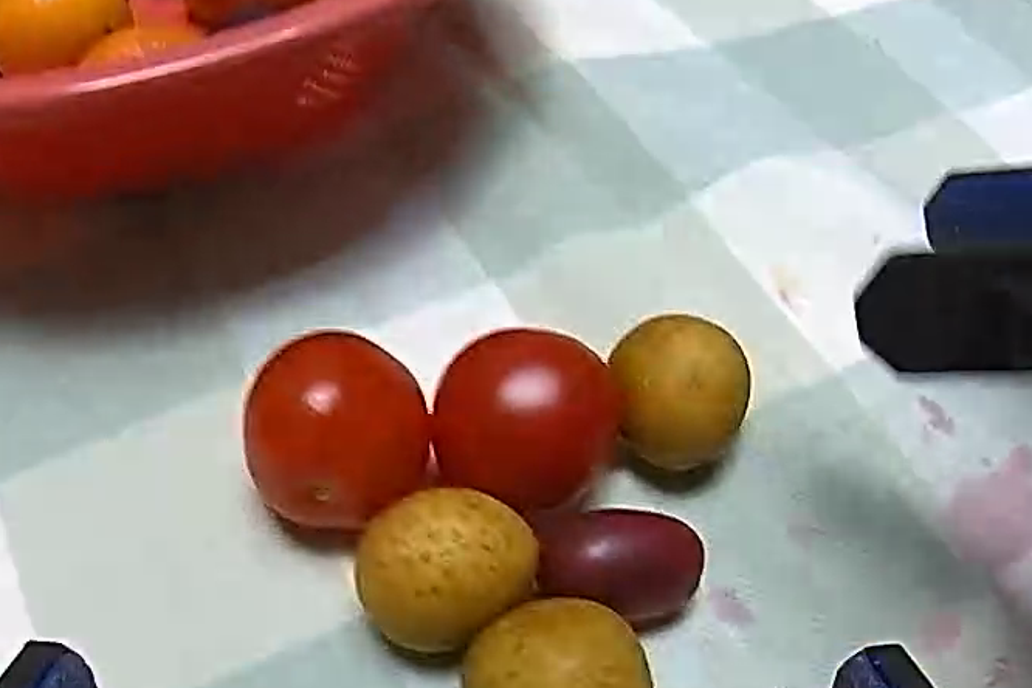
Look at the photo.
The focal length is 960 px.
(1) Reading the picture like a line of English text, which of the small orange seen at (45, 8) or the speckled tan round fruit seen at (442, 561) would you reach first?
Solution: The small orange.
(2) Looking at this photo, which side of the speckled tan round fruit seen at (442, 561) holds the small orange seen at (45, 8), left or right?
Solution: Left.
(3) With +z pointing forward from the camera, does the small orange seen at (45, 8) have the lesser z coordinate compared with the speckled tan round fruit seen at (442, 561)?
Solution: No.
